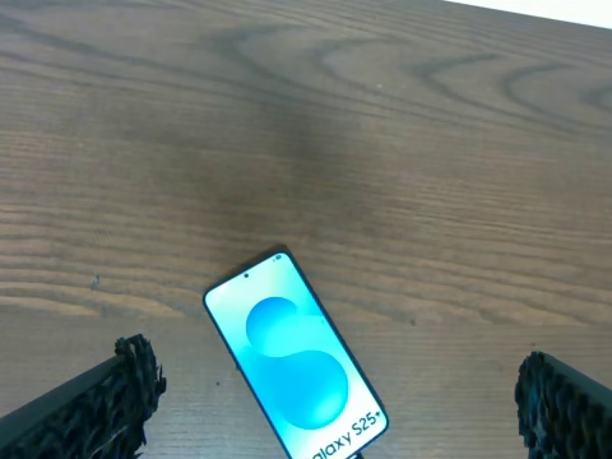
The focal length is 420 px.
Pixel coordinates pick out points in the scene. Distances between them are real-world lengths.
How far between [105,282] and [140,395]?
0.254 metres

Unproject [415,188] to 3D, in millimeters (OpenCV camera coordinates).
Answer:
(101, -38, 377)

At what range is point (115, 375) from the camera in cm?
8.5

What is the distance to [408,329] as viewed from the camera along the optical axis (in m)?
0.336

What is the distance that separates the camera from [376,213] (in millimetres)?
365

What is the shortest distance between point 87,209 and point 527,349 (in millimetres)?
381

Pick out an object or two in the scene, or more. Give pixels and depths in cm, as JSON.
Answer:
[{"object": "phone", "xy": [297, 364], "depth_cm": 31.0}]

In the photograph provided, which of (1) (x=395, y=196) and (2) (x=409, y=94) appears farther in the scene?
(2) (x=409, y=94)

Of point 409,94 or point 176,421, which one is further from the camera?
point 409,94

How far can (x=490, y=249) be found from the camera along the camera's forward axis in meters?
0.366

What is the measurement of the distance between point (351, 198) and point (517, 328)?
0.605ft

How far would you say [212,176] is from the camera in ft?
1.175

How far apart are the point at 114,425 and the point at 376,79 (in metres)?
0.391

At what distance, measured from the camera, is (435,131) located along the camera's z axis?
1.308ft

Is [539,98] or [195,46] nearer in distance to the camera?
[195,46]

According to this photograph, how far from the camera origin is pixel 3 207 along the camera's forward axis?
332 millimetres

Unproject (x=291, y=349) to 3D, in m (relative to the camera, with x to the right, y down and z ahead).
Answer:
(-0.010, 0.091, 0.313)

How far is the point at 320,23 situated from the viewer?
423mm
